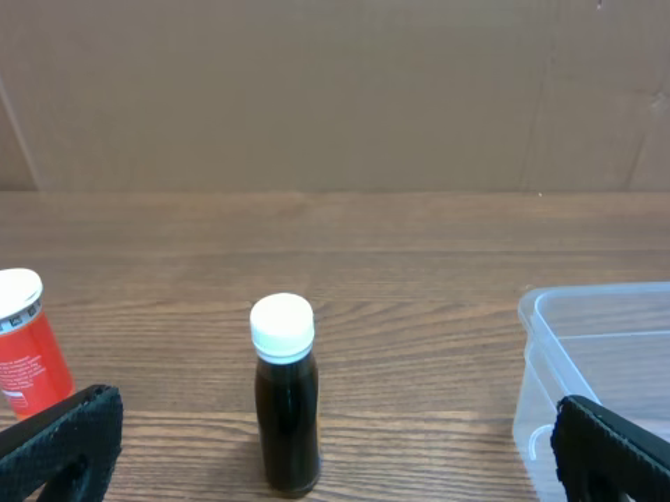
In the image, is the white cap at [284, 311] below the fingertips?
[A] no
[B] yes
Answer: [A]
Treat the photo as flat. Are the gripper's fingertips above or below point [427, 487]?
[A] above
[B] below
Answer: [A]
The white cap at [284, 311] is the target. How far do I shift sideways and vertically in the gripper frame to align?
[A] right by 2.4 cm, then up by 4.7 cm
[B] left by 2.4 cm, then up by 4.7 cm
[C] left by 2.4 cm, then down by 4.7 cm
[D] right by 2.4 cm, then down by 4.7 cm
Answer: [C]
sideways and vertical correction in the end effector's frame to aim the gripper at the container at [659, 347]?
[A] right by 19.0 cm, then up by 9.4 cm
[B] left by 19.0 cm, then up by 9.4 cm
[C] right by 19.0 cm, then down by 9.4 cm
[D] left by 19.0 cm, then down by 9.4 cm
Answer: [C]
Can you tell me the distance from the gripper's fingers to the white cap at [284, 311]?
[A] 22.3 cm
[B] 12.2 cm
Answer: [B]
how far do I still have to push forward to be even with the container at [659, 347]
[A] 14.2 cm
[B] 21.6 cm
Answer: [A]
